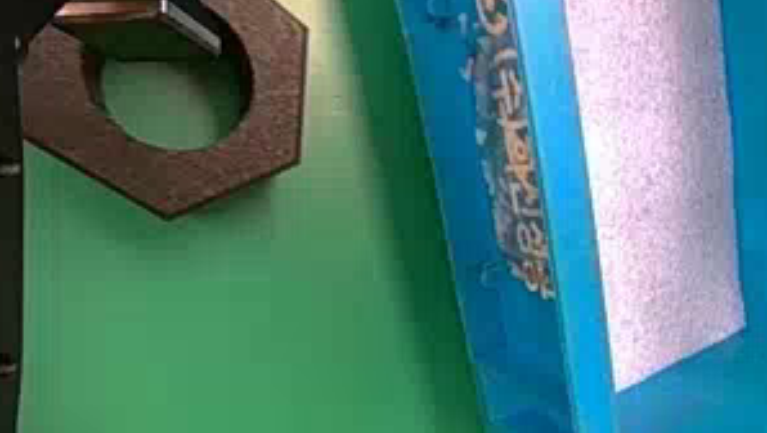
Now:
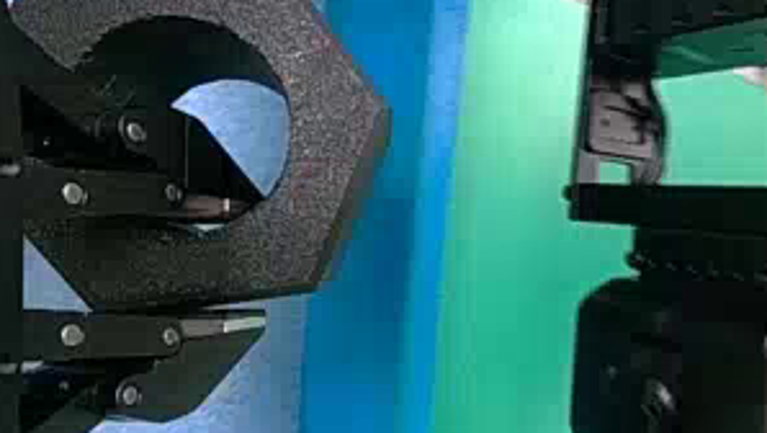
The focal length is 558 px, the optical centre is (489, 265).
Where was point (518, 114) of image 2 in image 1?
out of view
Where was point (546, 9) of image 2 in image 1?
out of view
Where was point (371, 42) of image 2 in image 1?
out of view
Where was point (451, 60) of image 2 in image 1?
out of view
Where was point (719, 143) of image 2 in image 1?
out of view
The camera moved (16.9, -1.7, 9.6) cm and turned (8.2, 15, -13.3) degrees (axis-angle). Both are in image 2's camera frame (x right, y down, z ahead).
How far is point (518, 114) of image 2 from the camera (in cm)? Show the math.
In image 1: out of view, so can't triangulate
Depth by eye ≈ 40.9 cm
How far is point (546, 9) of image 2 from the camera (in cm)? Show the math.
In image 1: out of view, so can't triangulate
Depth by eye ≈ 41.3 cm
